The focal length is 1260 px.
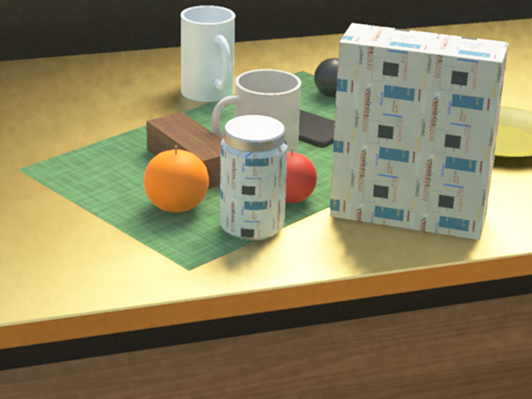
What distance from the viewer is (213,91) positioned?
1.704m

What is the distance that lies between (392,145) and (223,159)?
7.32 inches

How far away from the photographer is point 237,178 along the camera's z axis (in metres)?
1.340

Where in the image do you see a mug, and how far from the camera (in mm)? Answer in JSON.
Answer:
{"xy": [207, 53], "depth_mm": 1677}

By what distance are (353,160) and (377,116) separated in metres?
0.061

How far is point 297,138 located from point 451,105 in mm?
285

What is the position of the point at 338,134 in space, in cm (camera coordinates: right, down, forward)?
(8.0, -7.2, 138.1)

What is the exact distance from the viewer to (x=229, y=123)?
4.442 ft

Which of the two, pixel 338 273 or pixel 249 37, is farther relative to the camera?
pixel 249 37

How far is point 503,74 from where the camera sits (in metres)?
1.340

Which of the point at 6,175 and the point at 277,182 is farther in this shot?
the point at 6,175

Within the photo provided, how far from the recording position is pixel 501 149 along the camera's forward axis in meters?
1.593

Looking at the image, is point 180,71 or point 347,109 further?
point 180,71

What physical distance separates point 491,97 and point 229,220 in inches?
12.19

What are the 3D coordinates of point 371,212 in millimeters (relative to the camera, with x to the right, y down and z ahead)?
(118, 14, 1413)

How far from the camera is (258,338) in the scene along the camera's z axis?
91.11 inches

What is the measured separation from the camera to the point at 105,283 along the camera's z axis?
1291 millimetres

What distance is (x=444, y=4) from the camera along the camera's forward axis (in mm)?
2125
